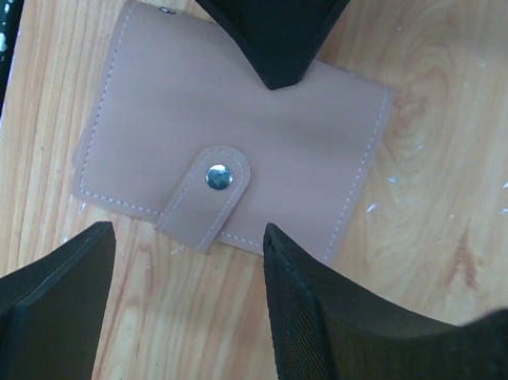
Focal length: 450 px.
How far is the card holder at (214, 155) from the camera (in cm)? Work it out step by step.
Physical size ≈ 11.0 cm
Opposite edges: (94, 97), (359, 191)
Apparent size = √((359 − 94)² + (191 − 97)²) = 281 px
Depth = focal length × physical size / apparent size = 450 × 11.0 / 281 = 17.6 cm
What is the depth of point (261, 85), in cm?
16.9
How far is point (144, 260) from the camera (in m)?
0.19
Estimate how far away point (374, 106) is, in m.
0.17
